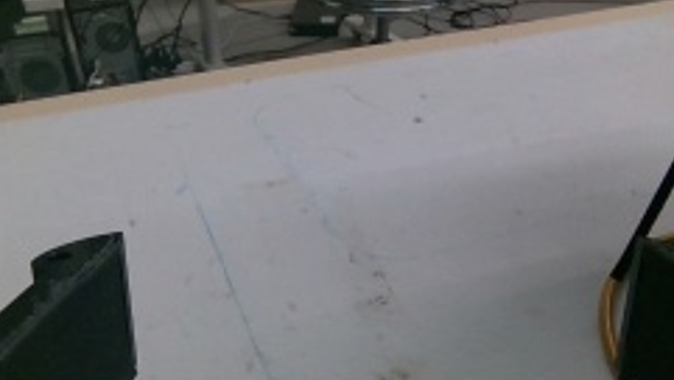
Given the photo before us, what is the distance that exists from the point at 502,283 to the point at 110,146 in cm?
23.1

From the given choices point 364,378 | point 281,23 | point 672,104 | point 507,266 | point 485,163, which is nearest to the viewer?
point 364,378

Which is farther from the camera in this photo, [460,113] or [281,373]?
[460,113]

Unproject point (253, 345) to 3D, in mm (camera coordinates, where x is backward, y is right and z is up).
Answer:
(-230, -32, -60)

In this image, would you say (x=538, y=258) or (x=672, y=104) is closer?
(x=538, y=258)

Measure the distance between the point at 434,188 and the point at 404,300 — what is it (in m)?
0.086

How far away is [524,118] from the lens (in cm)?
38.3

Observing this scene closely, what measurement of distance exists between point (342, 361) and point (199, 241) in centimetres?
9.7

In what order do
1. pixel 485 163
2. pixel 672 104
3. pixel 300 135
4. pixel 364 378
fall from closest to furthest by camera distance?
pixel 364 378
pixel 485 163
pixel 300 135
pixel 672 104

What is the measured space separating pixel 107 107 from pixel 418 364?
0.899 ft

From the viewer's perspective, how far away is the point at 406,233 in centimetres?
28.8

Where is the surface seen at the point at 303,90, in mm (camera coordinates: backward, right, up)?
(-413, -23, 66)

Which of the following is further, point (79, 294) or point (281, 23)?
point (281, 23)

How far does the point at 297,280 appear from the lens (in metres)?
0.259

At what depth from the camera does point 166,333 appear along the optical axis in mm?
234

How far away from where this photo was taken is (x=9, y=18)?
1.366 meters

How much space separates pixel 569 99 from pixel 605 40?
0.119 metres

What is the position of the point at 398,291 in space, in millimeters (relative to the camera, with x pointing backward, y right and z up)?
(-255, 26, -43)

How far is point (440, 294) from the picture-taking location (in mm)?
254

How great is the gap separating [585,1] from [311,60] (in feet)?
7.523

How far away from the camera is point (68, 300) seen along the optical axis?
0.076 metres

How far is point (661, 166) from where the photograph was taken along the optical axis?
0.337 m

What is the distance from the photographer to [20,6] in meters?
1.401
